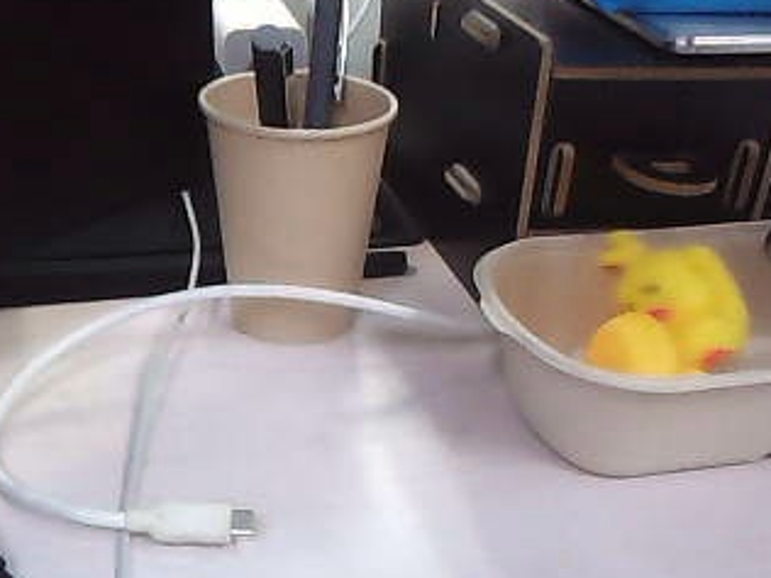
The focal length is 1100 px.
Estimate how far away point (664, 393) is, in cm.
35.0
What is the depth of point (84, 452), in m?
0.383
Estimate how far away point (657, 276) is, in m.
0.415
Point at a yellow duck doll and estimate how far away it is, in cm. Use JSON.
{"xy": [679, 325], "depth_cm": 40.8}
